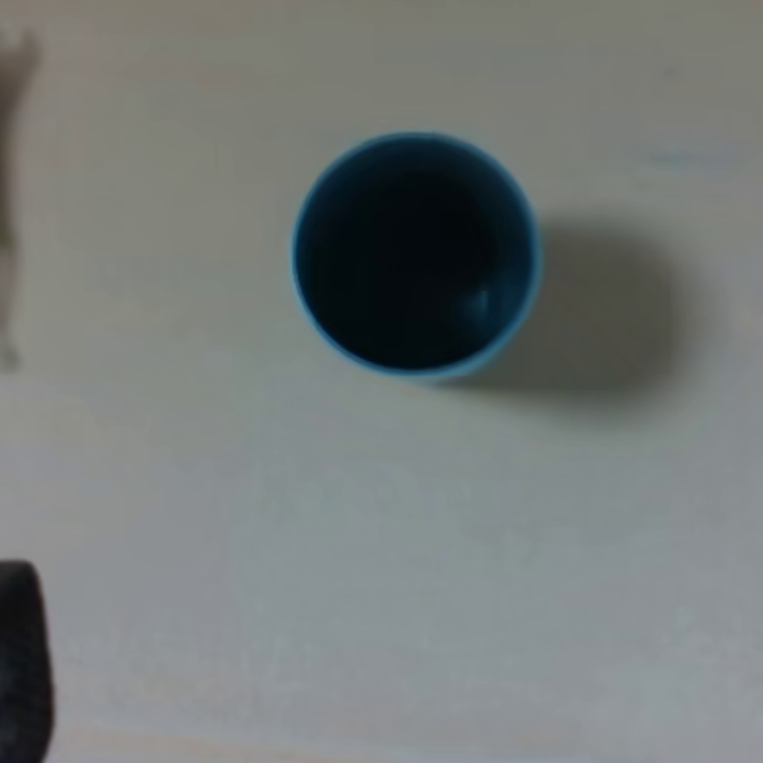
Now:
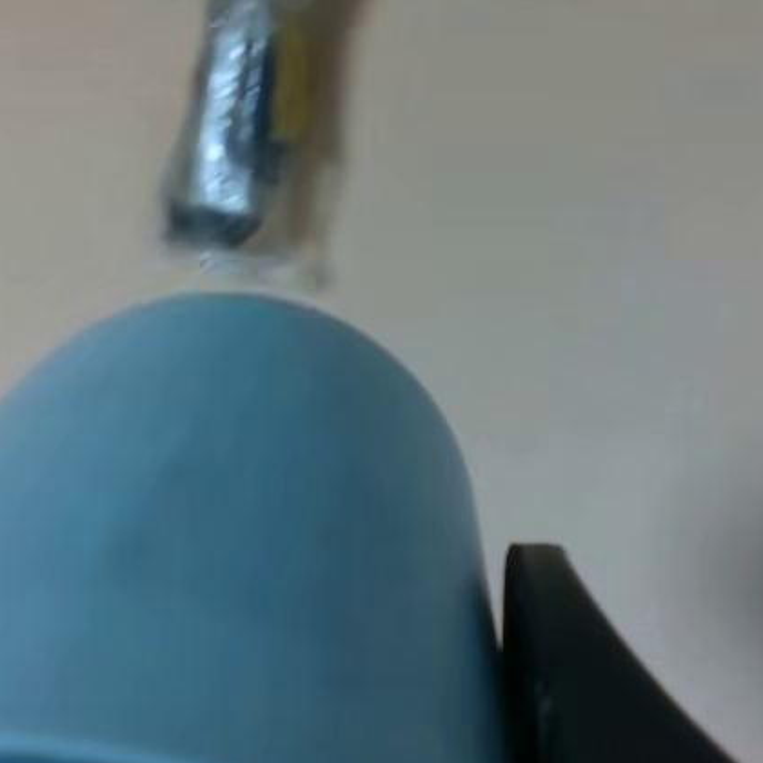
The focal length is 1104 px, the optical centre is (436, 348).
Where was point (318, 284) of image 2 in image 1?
[3, 365]
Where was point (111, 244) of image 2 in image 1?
out of view
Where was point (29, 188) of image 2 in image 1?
out of view
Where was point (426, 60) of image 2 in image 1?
[80, 151]
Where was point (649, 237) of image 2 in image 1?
hidden
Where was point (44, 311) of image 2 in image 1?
out of view
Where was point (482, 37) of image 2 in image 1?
[128, 124]
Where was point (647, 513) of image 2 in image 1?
[334, 530]
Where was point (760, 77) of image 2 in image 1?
[376, 130]
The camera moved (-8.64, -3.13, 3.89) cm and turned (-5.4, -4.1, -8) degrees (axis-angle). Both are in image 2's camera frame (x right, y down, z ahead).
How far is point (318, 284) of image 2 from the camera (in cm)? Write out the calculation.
Same point in image 1: (3, 365)
Lens distortion: small
Without the rotation = (3, 365) rotated by (5.4, 4.1, 8) degrees = (99, 208)
Shift in x = 99 - 318 = -219 px
Pixels from centre = 99 - 436 = -337 px
Depth = (focal length × move right - pixels from centre × move ahead) / shift = (1104 × (-8.64) - (-337) × 3.89) / (-219) = (-9538.56 - (-1310.93)) / (-219) = -8227.63 / (-219) = 37.6 cm
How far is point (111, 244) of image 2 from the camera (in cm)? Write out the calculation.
Same point in image 1: out of view, so can't triangulate
Depth ≈ 39.1 cm
